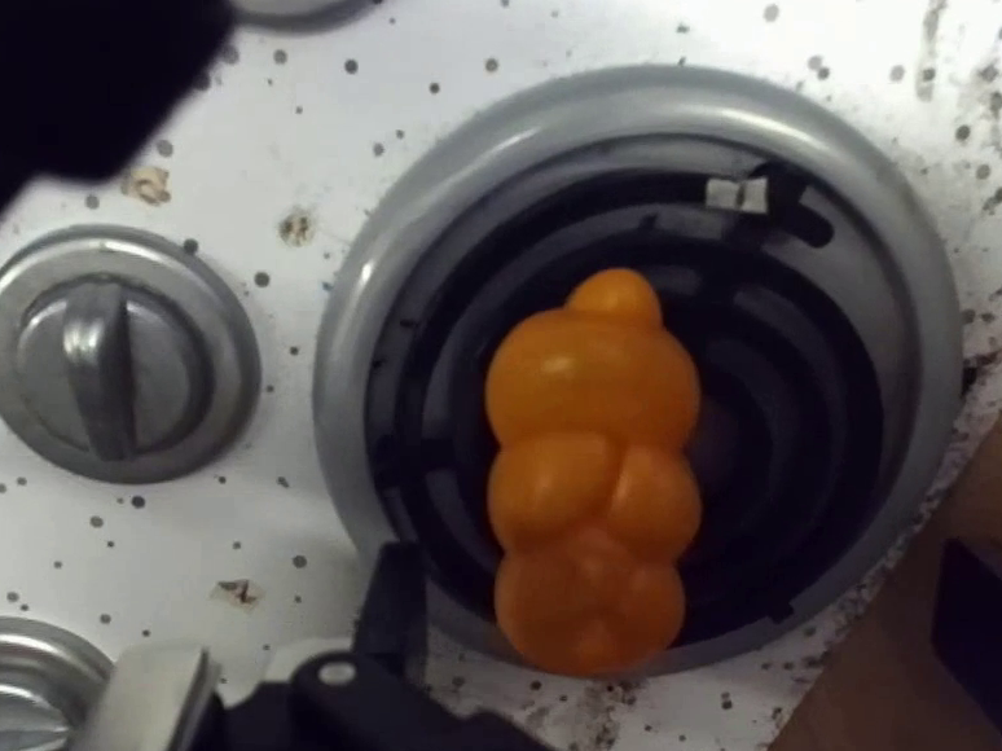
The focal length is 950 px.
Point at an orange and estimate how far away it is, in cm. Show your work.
Location: (596, 479)
Edges: (590, 279), (595, 675)
Apparent size = √((595 - 590)² + (675 - 279)²) = 396 px
Physical size ≈ 7.5 cm
Depth = focal length × physical size / apparent size = 950 × 7.5 / 396 = 18.0 cm
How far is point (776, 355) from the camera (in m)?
0.19
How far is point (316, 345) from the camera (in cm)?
19.3
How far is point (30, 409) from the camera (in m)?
0.19
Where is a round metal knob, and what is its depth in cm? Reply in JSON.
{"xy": [117, 356], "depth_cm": 18.2}
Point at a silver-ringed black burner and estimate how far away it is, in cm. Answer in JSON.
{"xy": [798, 400], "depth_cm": 19.3}
